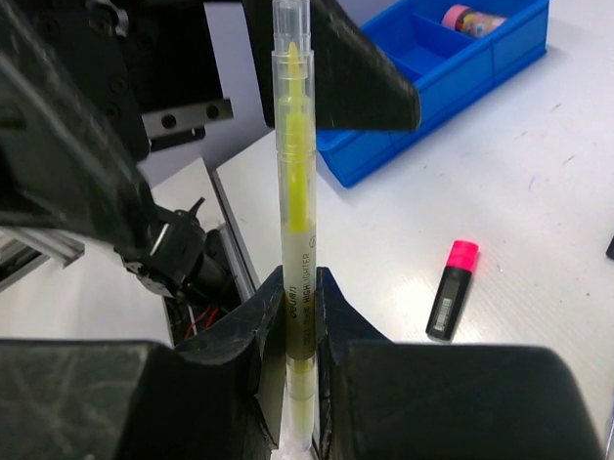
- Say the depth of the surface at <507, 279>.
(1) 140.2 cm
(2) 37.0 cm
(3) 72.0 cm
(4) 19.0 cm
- 2
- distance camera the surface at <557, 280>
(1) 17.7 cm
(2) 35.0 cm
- 2
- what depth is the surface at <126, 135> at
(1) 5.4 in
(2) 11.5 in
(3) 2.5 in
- 1
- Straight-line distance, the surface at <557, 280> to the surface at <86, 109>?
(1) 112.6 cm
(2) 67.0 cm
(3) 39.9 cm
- 3
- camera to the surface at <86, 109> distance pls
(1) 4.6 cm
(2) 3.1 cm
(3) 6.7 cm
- 3
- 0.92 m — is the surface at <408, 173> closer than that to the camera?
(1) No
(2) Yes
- 2
